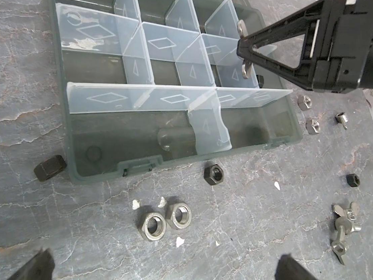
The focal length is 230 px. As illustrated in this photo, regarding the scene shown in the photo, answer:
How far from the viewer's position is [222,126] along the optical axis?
235 millimetres

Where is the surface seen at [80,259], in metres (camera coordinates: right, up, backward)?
(-0.088, -0.093, -0.180)

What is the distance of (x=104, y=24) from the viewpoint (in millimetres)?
197

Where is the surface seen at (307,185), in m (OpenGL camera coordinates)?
(0.191, -0.068, -0.385)

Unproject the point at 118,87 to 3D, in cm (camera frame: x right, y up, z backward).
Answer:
(-5.5, 4.0, -17.6)

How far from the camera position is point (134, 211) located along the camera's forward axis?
0.706 feet

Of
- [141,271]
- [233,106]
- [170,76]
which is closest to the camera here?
[141,271]

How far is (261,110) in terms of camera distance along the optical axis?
0.36 meters

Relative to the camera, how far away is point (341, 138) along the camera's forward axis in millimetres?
496

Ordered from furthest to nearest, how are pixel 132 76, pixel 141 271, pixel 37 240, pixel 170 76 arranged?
pixel 170 76
pixel 132 76
pixel 141 271
pixel 37 240

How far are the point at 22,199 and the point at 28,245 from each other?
1.32 inches

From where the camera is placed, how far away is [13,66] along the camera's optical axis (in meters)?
0.19

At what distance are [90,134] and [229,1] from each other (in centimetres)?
24.0

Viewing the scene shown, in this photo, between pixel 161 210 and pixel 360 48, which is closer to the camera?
pixel 360 48

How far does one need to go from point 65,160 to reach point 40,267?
124mm

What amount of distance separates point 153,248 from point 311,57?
0.698 feet

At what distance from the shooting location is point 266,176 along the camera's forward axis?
335 millimetres

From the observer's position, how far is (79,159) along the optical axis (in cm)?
19.6

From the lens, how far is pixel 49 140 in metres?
0.19

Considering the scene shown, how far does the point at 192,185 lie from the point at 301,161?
0.23 metres

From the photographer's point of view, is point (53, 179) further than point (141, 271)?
No

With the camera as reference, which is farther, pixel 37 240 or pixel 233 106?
pixel 233 106

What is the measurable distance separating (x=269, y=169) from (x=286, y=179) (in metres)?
0.04
